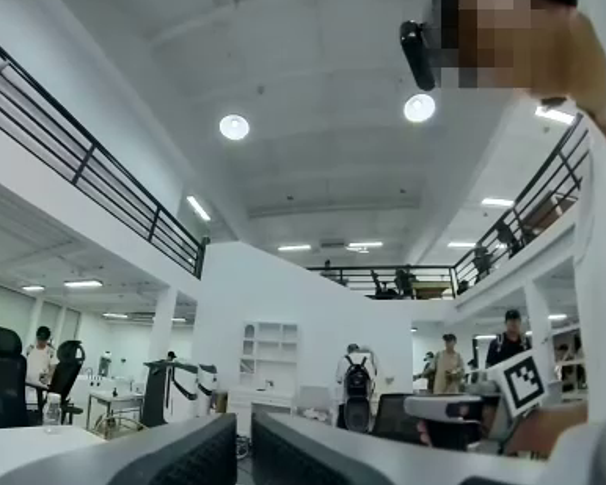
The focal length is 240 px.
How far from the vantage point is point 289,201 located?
7095 mm

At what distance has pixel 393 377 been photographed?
3.316 meters

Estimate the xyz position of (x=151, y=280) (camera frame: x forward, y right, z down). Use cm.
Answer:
(319.4, -238.5, 53.1)

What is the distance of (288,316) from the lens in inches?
153.29

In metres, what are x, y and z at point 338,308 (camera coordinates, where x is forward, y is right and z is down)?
(3.939, 0.620, 1.088)

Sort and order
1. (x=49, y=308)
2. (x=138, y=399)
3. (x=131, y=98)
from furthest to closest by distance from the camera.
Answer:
(x=49, y=308), (x=131, y=98), (x=138, y=399)

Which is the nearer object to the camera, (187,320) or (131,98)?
(131,98)

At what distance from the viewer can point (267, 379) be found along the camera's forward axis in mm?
3335

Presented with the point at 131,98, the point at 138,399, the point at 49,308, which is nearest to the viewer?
the point at 138,399

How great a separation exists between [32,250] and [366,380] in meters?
5.649

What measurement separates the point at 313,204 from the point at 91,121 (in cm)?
575.8

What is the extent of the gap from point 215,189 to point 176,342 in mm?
4527

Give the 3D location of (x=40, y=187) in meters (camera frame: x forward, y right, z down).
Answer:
(1.433, -2.455, -0.720)

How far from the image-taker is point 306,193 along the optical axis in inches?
267.09

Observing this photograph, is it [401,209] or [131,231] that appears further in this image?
[401,209]

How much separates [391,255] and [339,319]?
231.67 inches

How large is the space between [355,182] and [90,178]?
5.734m

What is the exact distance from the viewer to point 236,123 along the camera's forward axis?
3967mm

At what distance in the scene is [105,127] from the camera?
259.6cm

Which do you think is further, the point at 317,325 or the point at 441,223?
the point at 441,223

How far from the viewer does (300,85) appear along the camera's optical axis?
4.240 m

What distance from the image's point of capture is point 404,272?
231.73 inches

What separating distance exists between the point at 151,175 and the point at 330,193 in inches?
180.60
